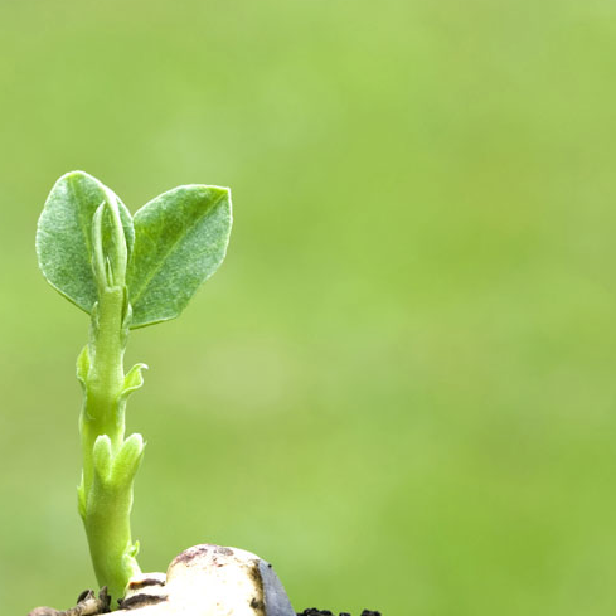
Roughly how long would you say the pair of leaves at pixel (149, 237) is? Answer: 0.7 inches.
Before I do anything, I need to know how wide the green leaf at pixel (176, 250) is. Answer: 0.3 inches.
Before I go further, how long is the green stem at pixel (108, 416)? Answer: 1.3 inches.
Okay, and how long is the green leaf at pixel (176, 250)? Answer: 0.6 inches.
